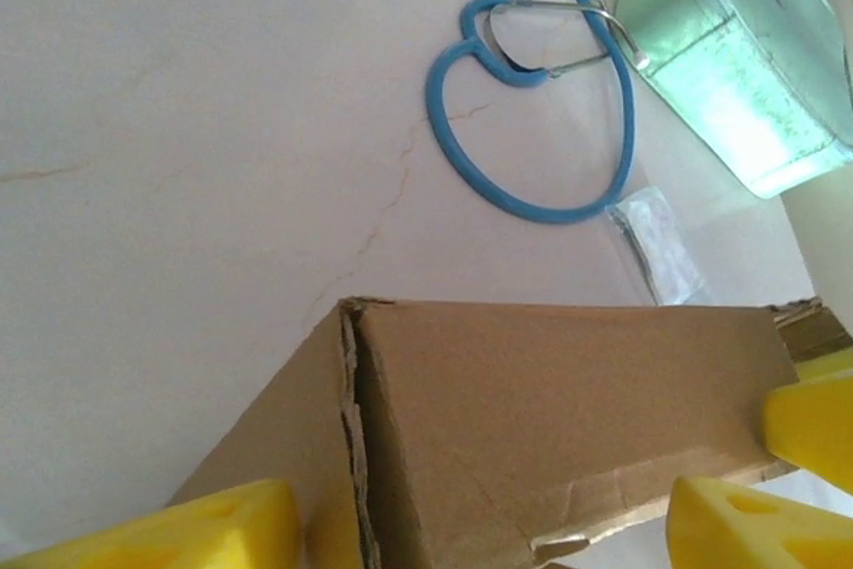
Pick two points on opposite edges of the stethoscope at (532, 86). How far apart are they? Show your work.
True span ≈ 16.4 cm
Endpoints: (468, 5), (620, 195)
Span in pixels = √((620 − 468)² + (195 − 5)²) = 243 px
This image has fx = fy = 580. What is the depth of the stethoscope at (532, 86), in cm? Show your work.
Distance from the camera = focal length × true span / span in pixels = 580 × 16.4 / 243 = 39.1 cm
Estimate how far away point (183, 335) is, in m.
0.215
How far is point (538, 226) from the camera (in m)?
0.358
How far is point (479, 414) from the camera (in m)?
0.095
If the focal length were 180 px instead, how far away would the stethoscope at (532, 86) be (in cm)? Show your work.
Distance from the camera = focal length × true span / span in pixels = 180 × 16.4 / 243 = 12.1 cm
